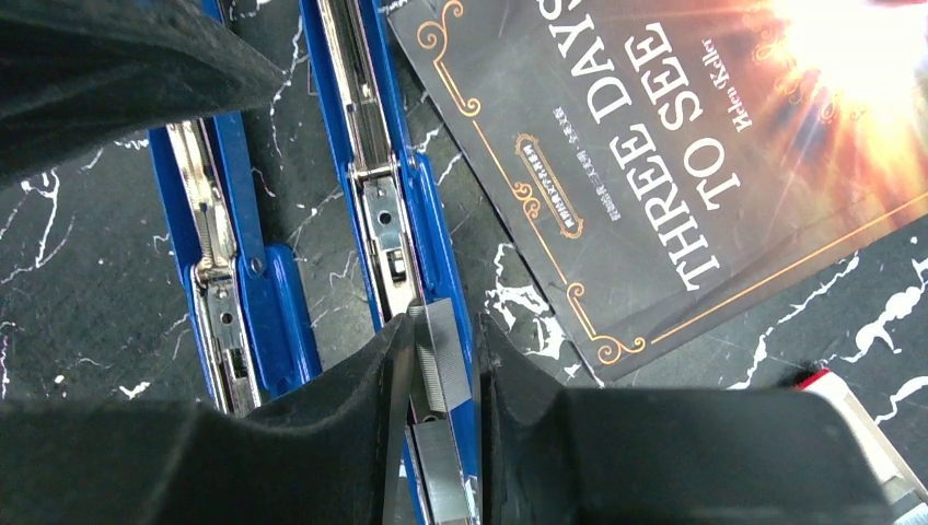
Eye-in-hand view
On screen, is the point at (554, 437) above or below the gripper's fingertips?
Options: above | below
below
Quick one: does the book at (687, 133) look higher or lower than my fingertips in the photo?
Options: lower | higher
higher
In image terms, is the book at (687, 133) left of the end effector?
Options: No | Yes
No
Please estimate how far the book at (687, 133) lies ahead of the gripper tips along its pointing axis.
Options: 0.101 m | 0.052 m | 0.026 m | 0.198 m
0.052 m
